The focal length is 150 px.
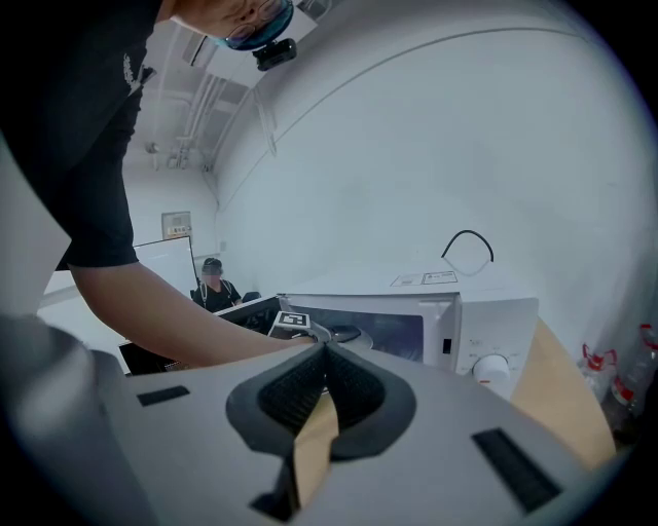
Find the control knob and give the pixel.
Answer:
[491, 369]

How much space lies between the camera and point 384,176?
0.638 meters

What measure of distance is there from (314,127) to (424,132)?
67.2 cm

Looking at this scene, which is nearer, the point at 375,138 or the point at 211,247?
the point at 375,138

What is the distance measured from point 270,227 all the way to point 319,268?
1.952ft

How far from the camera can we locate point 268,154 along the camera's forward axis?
1.116 metres

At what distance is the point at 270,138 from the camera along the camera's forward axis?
41.45 inches

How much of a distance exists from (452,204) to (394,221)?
25.5 cm

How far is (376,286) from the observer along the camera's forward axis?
230 mm

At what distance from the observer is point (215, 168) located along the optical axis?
6.361 ft

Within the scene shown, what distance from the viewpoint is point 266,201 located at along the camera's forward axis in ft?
4.012

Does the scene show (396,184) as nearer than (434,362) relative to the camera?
No

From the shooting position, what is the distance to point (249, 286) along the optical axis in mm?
1726

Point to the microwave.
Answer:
(411, 318)

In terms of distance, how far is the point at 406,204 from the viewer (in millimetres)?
608

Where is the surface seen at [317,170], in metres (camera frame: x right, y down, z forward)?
(-0.069, -0.567, 0.855)

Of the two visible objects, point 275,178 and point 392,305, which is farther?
point 275,178

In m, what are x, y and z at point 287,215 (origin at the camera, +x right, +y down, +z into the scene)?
(-0.301, -0.353, 1.087)

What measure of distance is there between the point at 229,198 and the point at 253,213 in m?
0.727
